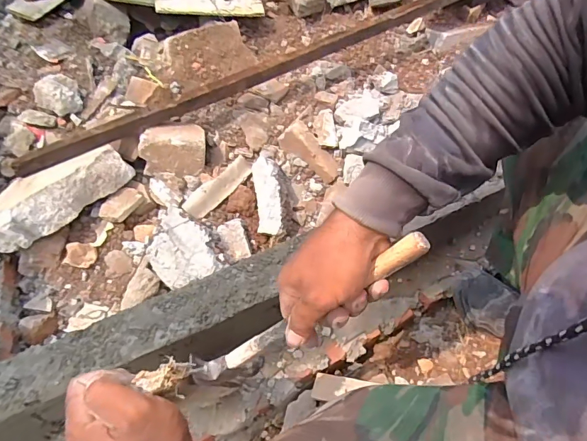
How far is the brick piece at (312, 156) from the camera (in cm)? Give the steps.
Edge pixels: (286, 128), (336, 179)
True span ≈ 16.8 cm
Span in pixels = √((336 - 286)² + (179 - 128)²) = 71 px
Focal length ≈ 410 px
Depth = focal length · true span / span in pixels = 410 · 16.8 / 71 = 97.0 cm
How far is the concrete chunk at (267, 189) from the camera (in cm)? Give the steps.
Edge pixels: (262, 153), (270, 236)
True span ≈ 18.0 cm
Span in pixels = √((270 - 262)² + (236 - 153)²) = 83 px
Depth = focal length · true span / span in pixels = 410 · 18.0 / 83 = 88.9 cm
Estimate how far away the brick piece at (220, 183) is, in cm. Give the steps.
Edge pixels: (187, 213), (251, 162)
True span ≈ 18.2 cm
Span in pixels = √((251 - 187)² + (213 - 162)²) = 82 px
Depth = focal length · true span / span in pixels = 410 · 18.2 / 82 = 91.0 cm
